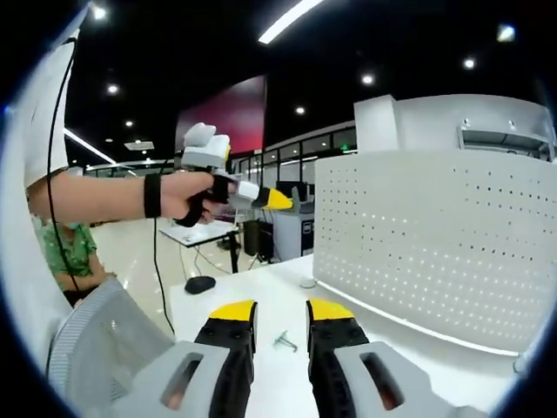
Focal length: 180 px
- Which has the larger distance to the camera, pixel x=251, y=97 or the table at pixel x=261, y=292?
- Pixel x=251, y=97.
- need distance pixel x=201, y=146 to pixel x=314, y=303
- 25 centimetres.
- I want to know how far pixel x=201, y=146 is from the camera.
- 24 centimetres.
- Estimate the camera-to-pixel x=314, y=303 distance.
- 10 centimetres.
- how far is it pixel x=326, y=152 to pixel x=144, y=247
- 462 centimetres.
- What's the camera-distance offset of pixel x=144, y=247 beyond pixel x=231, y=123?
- 229 centimetres.
